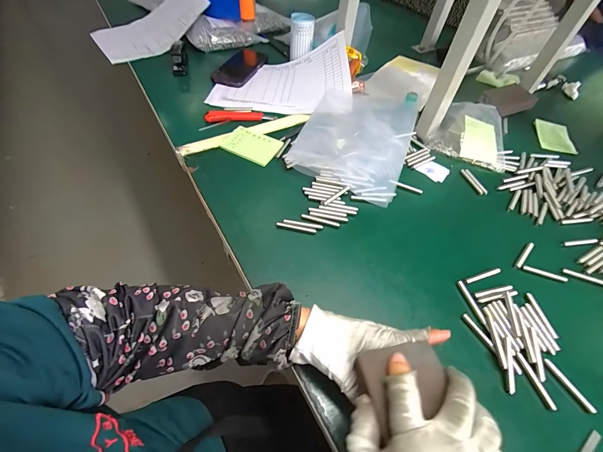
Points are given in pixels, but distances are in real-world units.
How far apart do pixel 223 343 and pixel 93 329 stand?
11.1cm

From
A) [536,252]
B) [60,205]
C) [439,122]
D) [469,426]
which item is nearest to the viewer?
[469,426]

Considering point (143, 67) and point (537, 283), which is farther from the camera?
point (143, 67)

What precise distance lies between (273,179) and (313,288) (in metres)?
0.209

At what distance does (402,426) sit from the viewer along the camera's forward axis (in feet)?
0.683

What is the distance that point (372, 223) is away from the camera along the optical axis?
0.455 m

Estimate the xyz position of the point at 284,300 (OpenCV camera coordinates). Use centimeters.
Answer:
(-1.7, 7.7, 30.9)

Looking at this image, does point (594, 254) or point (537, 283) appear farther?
point (594, 254)

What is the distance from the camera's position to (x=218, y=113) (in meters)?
0.588

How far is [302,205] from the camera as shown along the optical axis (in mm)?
467

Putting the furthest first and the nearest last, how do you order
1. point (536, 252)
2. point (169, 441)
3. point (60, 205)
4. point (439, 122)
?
point (60, 205)
point (439, 122)
point (536, 252)
point (169, 441)

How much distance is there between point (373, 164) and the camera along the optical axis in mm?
519

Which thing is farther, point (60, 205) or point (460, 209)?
point (60, 205)

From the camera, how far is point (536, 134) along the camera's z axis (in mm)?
650

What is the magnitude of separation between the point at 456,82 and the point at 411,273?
1.156ft

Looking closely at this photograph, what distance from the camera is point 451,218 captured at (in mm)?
472

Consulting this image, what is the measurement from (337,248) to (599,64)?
5.862 ft

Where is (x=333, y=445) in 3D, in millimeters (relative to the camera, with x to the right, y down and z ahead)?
(31, 209, 285)

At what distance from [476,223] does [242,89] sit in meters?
0.550

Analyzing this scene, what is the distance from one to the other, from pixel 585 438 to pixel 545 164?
0.463m

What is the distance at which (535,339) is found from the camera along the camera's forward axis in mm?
354

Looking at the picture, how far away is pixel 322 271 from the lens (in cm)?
40.2

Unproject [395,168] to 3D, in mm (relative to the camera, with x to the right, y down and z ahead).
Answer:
(165, -101, 526)
